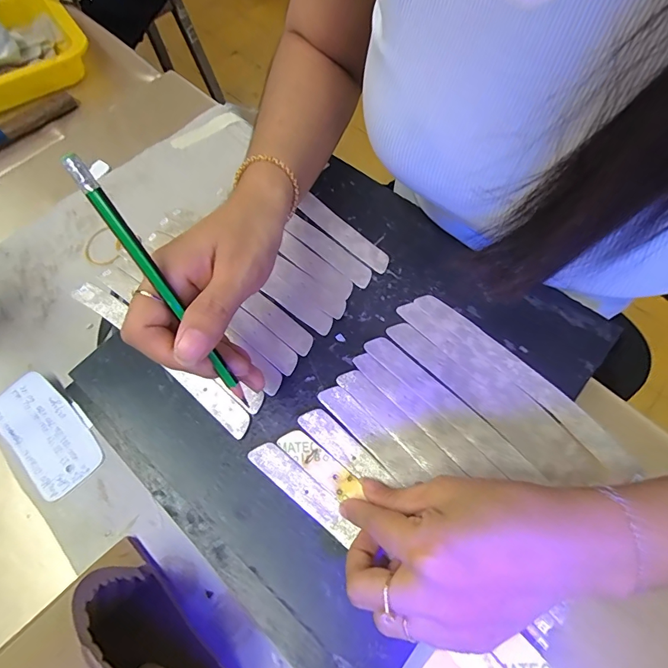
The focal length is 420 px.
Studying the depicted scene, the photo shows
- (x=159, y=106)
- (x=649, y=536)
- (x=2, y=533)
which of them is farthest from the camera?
(x=159, y=106)

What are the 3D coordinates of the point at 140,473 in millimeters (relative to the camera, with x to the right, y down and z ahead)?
(-144, 103, 311)

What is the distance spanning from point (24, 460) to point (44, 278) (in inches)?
7.06

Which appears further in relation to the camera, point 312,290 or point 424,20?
point 312,290

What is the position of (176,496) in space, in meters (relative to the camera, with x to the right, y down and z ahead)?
(-0.113, 0.118, 0.302)

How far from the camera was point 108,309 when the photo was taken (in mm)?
341

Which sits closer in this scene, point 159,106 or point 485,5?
point 485,5

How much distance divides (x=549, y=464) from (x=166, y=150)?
0.495 m

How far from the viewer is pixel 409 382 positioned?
0.308 meters

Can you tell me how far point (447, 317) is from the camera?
1.074ft

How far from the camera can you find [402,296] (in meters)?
0.342

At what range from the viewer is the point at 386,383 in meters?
0.308

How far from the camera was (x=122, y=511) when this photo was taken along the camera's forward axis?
32.0cm

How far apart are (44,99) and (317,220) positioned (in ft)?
1.414

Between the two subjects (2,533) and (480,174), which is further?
(2,533)

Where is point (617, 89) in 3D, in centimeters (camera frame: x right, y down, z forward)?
(12.1, -10.4, 17.8)

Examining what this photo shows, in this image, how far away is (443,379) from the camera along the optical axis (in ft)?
1.014

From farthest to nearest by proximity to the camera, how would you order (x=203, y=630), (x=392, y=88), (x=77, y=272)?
1. (x=77, y=272)
2. (x=203, y=630)
3. (x=392, y=88)

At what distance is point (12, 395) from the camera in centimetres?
35.0

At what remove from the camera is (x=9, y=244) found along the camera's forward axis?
43.4cm

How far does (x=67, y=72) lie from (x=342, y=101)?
42.6cm

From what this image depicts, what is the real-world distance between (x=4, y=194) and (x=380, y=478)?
514mm

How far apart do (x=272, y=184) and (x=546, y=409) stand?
0.242 m
